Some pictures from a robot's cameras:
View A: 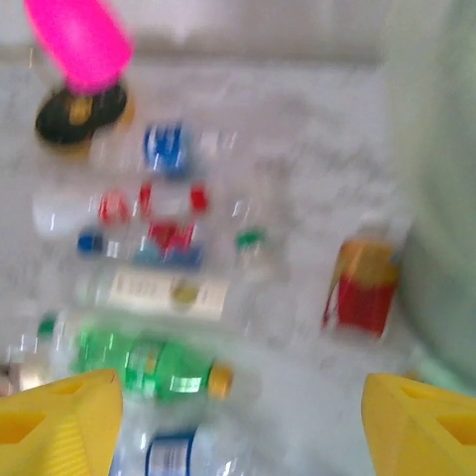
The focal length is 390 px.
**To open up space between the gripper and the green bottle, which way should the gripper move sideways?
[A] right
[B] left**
A

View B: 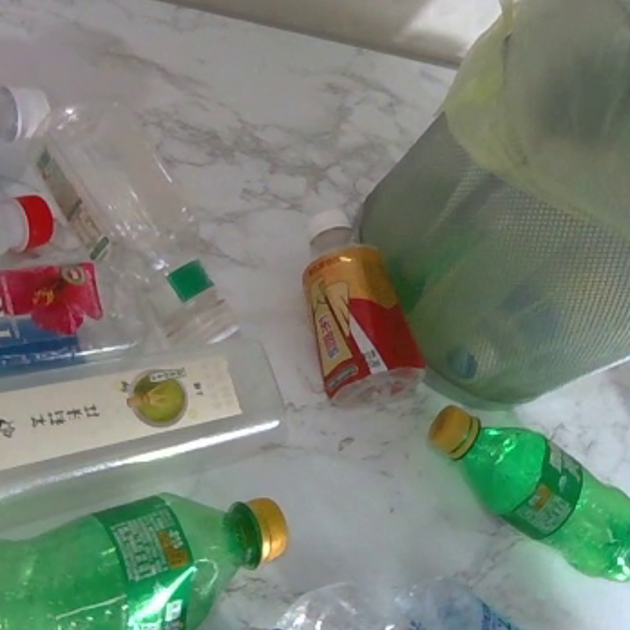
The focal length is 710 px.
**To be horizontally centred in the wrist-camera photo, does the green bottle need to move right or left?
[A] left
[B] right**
A

